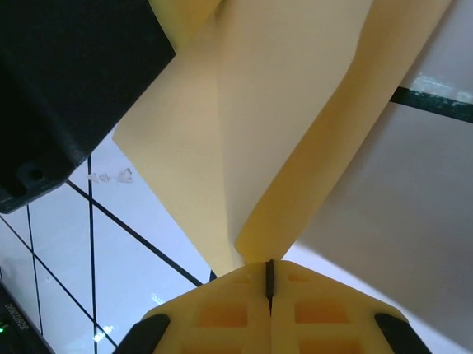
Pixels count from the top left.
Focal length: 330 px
The fingertips will meet the sheet at (280, 107) after a gripper-frame move of 0.00 m to the right, 0.04 m up and 0.02 m forward.
